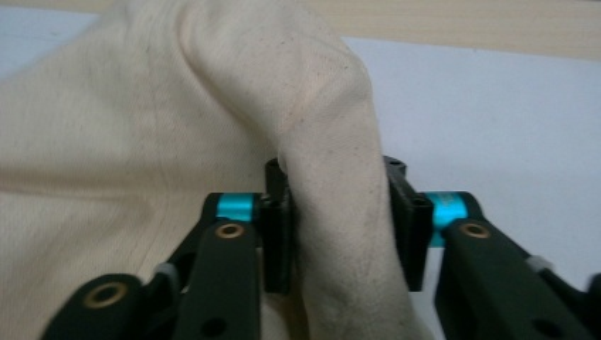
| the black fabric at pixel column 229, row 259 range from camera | no black fabric in this image |
| the spot at pixel column 445, row 31/the spot at pixel column 193, row 77 farther from lens | the spot at pixel column 445, row 31 |
